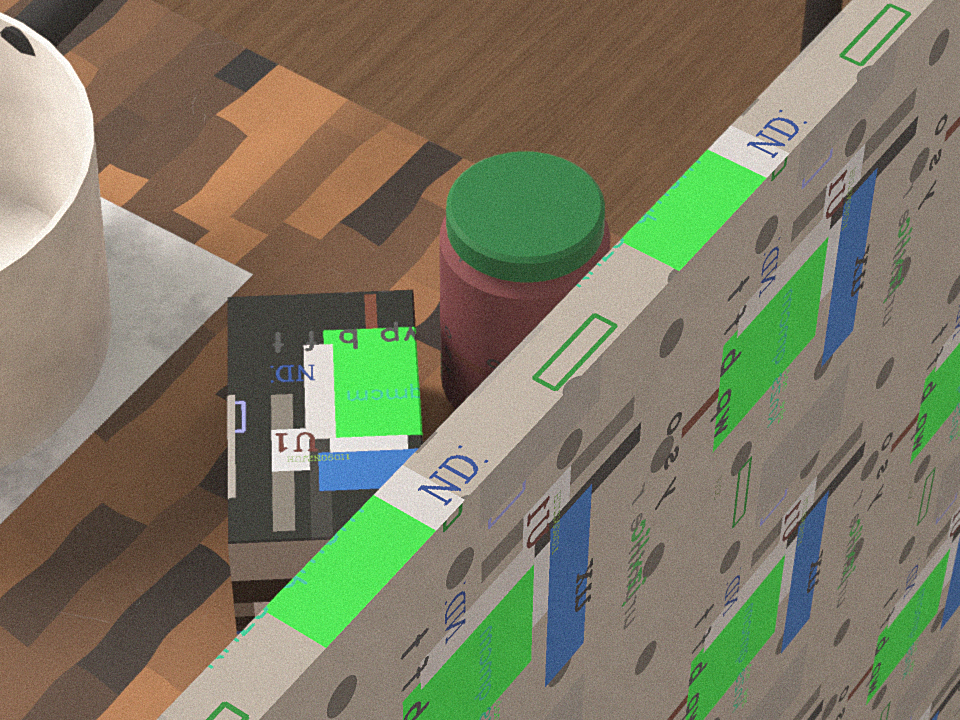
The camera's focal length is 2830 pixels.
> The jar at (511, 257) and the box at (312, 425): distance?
~4.2 inches.
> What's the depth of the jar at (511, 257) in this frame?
~45.1 inches.
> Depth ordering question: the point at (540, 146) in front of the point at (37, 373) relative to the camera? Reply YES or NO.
NO.
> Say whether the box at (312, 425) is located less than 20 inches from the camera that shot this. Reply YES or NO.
NO.
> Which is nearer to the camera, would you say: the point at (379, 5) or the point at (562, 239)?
The point at (562, 239).
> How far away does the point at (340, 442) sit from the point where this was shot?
~45.1 inches.
